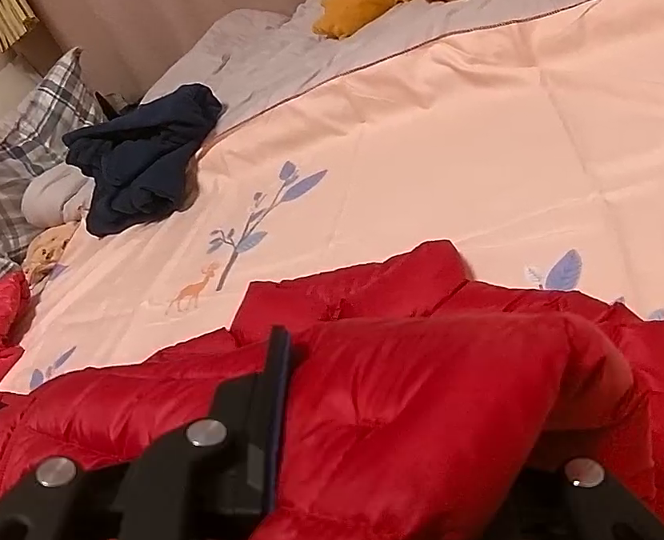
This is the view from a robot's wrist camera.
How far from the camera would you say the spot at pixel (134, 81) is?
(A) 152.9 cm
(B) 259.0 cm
A
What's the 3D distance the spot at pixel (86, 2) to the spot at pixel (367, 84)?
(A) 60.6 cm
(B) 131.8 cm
B
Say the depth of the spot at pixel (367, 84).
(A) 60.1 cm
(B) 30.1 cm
A
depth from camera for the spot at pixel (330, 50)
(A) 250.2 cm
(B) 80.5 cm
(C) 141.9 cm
B
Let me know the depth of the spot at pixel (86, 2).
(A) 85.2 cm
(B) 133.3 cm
B
